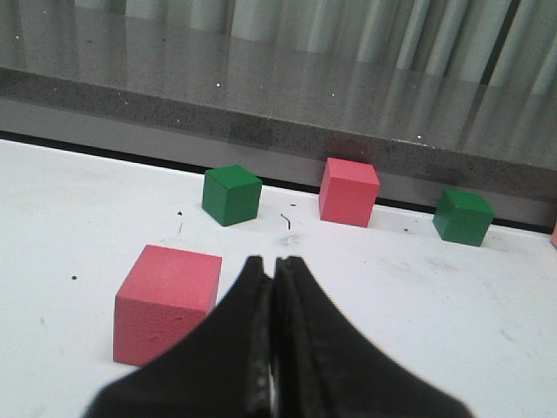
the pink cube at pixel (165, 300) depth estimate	27 centimetres.
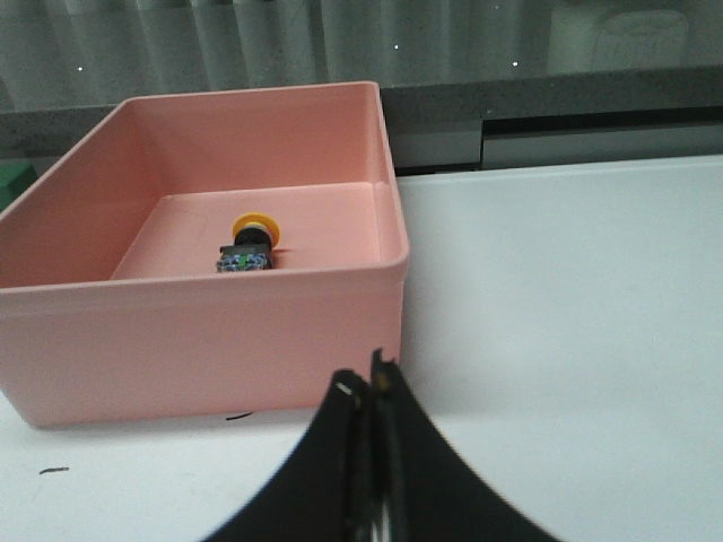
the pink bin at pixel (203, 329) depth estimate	28 centimetres.
